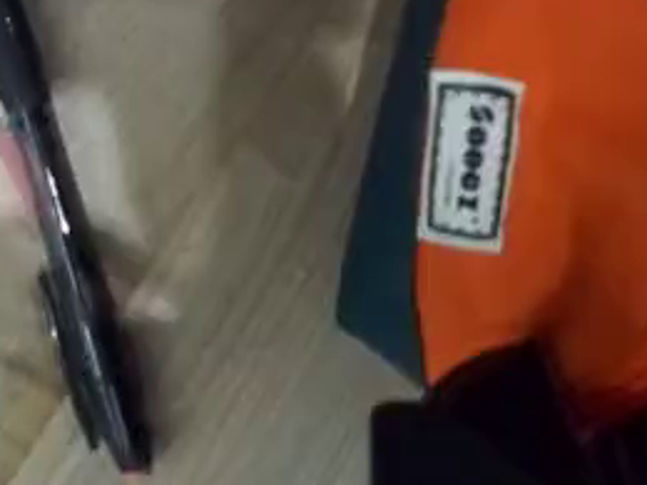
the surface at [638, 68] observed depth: 14.7 cm
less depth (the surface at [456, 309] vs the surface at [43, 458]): the surface at [456, 309]
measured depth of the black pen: 21.9 cm
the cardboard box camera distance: cardboard box not visible
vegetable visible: no
